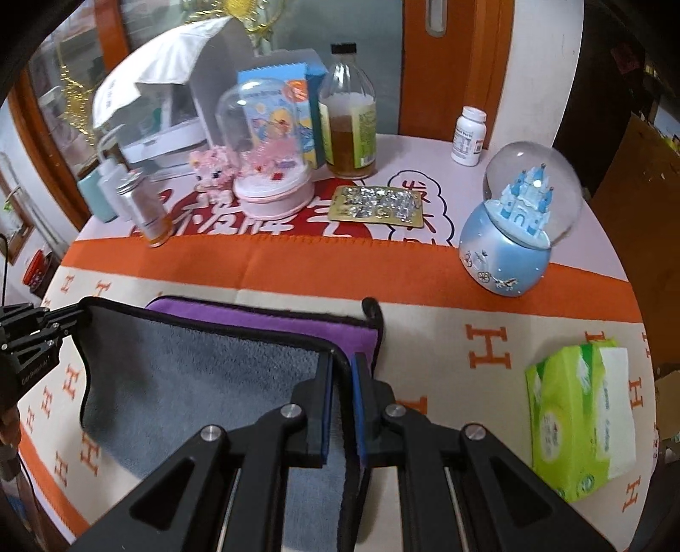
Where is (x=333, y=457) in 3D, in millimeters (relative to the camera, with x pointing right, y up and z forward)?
(-5, -108, 146)

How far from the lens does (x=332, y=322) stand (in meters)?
0.214

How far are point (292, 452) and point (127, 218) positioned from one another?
52.6 centimetres

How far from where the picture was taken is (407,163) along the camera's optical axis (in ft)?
1.233

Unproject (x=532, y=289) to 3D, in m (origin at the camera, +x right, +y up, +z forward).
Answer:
(0.221, 0.003, 0.241)

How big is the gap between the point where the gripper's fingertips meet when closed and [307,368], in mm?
29

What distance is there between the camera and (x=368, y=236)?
0.292m

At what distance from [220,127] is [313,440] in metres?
0.303

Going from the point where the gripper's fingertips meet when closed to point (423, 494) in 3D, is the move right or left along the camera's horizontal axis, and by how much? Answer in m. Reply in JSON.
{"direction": "right", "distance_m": 0.018}

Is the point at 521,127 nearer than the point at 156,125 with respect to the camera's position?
No

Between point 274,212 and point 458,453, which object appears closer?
point 458,453

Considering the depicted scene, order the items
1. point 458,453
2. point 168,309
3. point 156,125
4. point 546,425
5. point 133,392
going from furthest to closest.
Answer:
point 156,125 > point 168,309 > point 133,392 > point 546,425 > point 458,453

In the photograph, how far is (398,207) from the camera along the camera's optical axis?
311 mm

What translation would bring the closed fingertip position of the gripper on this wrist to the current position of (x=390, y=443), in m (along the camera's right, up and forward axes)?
(0.014, -0.009, -0.061)

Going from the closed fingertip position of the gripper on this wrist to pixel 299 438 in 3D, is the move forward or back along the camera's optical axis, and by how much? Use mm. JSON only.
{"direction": "back", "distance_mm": 60}

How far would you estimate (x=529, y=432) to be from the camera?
165 millimetres

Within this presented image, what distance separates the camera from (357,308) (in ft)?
0.799

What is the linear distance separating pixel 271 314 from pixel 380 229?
6.19 inches

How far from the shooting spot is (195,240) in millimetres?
308

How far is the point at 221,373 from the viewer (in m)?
0.161

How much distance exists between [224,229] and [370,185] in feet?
0.687

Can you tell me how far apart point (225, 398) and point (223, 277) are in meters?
0.153

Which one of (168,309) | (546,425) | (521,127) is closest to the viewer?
(546,425)

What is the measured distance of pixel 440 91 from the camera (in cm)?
35.5

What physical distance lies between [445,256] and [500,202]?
92mm

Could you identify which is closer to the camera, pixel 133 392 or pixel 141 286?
pixel 133 392

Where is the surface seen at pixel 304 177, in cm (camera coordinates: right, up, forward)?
(-4.5, 14.2, 29.8)
